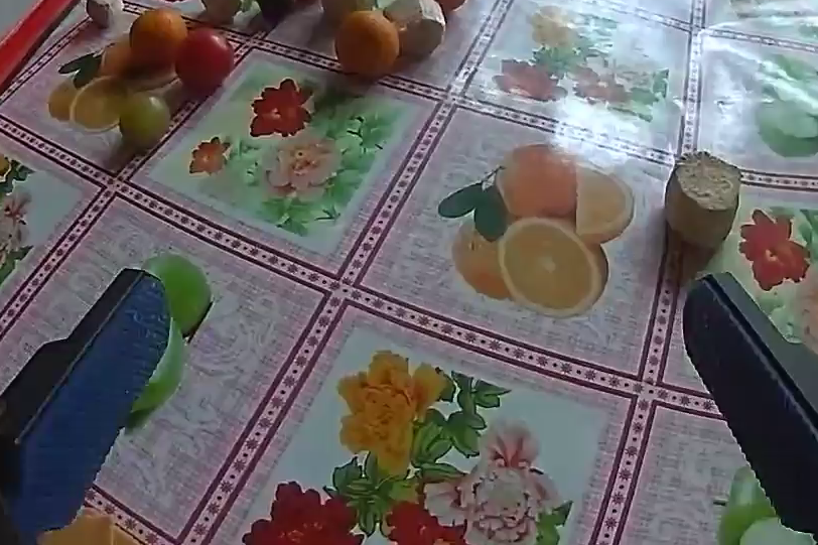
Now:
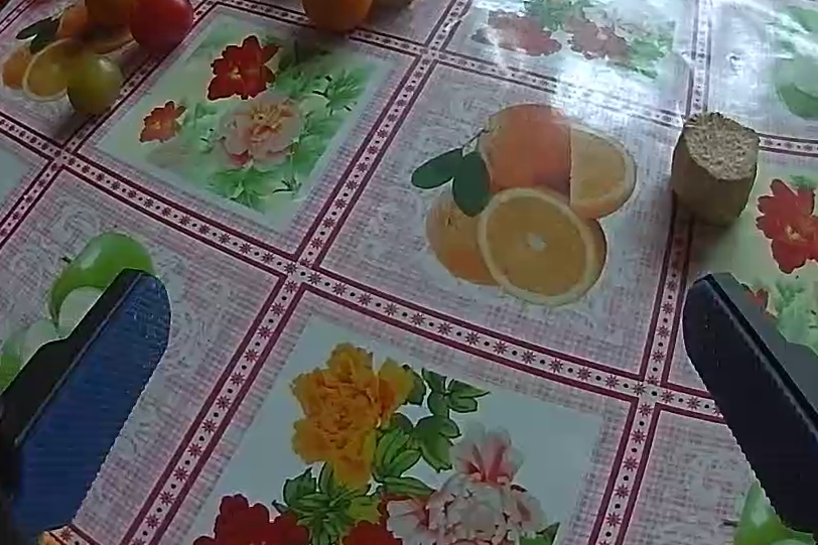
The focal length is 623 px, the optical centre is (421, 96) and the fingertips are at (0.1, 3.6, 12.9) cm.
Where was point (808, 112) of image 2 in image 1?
[787, 150]
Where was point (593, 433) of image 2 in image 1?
[600, 425]
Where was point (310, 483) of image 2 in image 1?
[357, 470]
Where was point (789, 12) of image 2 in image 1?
[773, 60]
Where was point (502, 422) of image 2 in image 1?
[521, 416]
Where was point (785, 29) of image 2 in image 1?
[769, 75]
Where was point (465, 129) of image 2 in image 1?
[484, 166]
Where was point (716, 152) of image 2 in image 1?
[704, 186]
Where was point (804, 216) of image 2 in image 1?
[782, 241]
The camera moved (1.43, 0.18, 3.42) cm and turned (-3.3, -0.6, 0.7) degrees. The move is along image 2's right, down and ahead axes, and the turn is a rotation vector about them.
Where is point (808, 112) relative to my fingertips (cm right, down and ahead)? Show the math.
In image 1: (787, 150)
Lens distortion: too large to triangulate
Estimated depth ≈ 24.0 cm
Right of the camera ≈ 17.3 cm
Down from the camera ≈ 0.7 cm
From the fingertips = (right, down, depth) - fingertips = (17.3, 0.7, 24.0) - (0.1, 3.6, 12.9) = (17.2, -2.9, 11.1) cm
Would the fingertips close on that exact spot? no
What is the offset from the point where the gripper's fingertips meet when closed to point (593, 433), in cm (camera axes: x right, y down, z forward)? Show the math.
In image 1: (600, 425)
Lens distortion: large, but it has little effect on this depth
Without the rotation = (600, 425) rotated by (3.3, 0.6, -0.7) degrees = (606, 379)
Disparity in y = 379 - 433 = -54 px
Pixels from centre = 379 - 96 = 283 px
Depth = (focal length × move down - pixels from centre × move ahead) / disparity = (623 × 0.18 - 283 × 3.42) / (-54) = (112.14 - 967.86) / (-54) = -855.72 / (-54) = 15.8 cm
Right of the camera ≈ 5.1 cm
Down from the camera ≈ 9.8 cm
From the fingertips = (right, down, depth) - fingertips = (5.1, 9.8, 15.8) - (0.1, 3.6, 12.9) = (5.0, 6.2, 2.9) cm
Would the fingertips close on that exact spot? no
